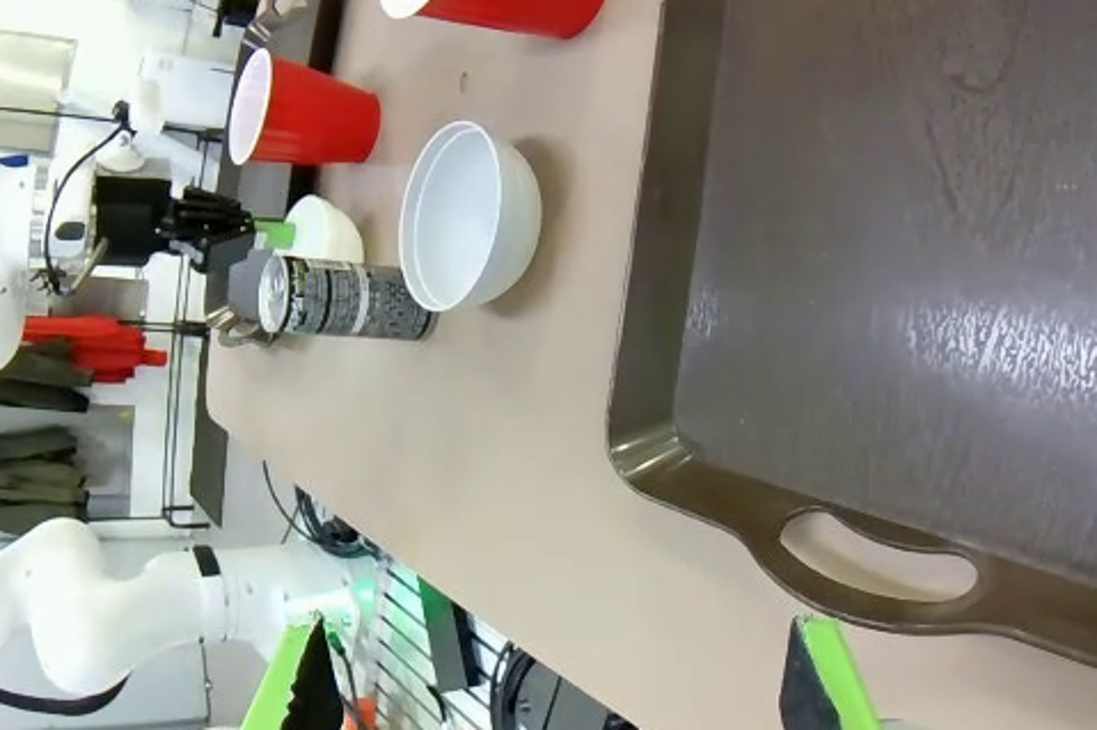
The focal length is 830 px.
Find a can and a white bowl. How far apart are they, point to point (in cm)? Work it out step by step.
Can: pixel (310, 296), depth ≈ 51.7 cm
White bowl: pixel (472, 197), depth ≈ 52.7 cm
Gap in the image plane ≈ 12.2 cm
Depth gap = 52.7 − 51.7 = 1.0 cm
Distance = √(gap in the image plane² + depth gap²) = √(12.2² + 1.0²) = 12.2 cm
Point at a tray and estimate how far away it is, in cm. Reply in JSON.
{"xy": [944, 284], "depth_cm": 28.2}
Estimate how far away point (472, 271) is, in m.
0.527
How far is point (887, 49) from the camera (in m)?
0.296
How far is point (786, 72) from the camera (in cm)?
33.9
